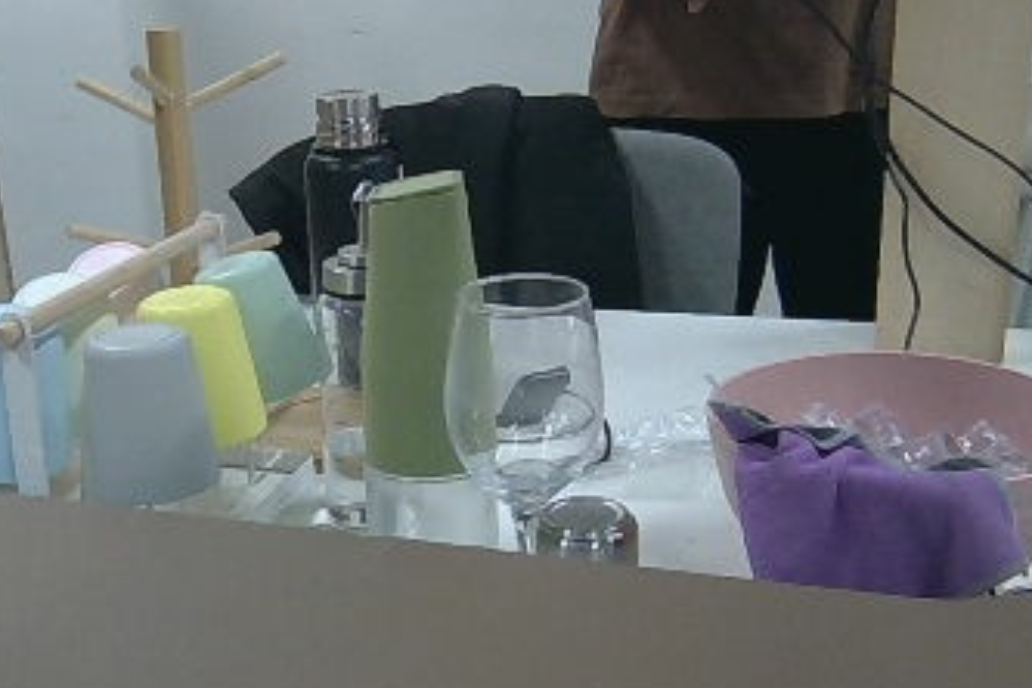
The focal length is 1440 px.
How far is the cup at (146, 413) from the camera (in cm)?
74.3
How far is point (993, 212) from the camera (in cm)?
105.7
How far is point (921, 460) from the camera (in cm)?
79.5
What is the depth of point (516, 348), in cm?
65.0
